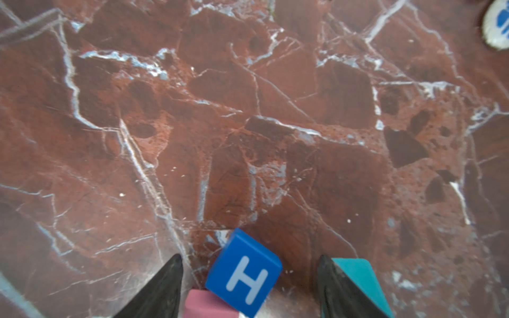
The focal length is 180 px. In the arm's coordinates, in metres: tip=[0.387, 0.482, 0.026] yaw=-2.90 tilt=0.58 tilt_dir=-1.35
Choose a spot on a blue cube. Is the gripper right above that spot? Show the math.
Blue cube: pixel (246, 268)
Going straight down, the gripper lands at: (246, 262)
Gap right in the picture: about 0.000 m
Gap up in the picture: about -0.002 m
Picture right, in the arm's axes = (cos(yaw), sin(yaw)) = (cos(-2.90), sin(-2.90)) = (-0.971, -0.239)
Picture up, in the arm's axes = (-sin(yaw), cos(yaw)) = (0.239, -0.971)
Move = gap right * picture right + gap up * picture up = 0.000 * (-0.971, -0.239) + (-0.002) * (0.239, -0.971) = (0.000, 0.002) m
Goal = tip + move = (0.387, 0.482) + (0.000, 0.002) = (0.387, 0.484) m
Distance to move = sqrt(0.000^2 + 0.002^2) = 0.002 m
Lined up (within 0.02 m)? 0.002 < 0.02, so yes
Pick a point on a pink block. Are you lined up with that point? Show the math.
Pink block: pixel (204, 305)
Going straight down, the gripper lands at: (246, 262)
Gap right in the picture: about -0.022 m
Gap up in the picture: about -0.019 m
Picture right, in the arm's axes = (cos(yaw), sin(yaw)) = (cos(-2.90), sin(-2.90)) = (-0.971, -0.239)
Picture up, in the arm's axes = (-sin(yaw), cos(yaw)) = (0.239, -0.971)
Move = gap right * picture right + gap up * picture up = -0.022 * (-0.971, -0.239) + (-0.019) * (0.239, -0.971) = (0.017, 0.024) m
Goal = tip + move = (0.387, 0.482) + (0.017, 0.024) = (0.404, 0.506) m
Distance to move = sqrt(0.017^2 + 0.024^2) = 0.029 m
Lined up (within 0.02 m)? 0.029 >= 0.02, so no
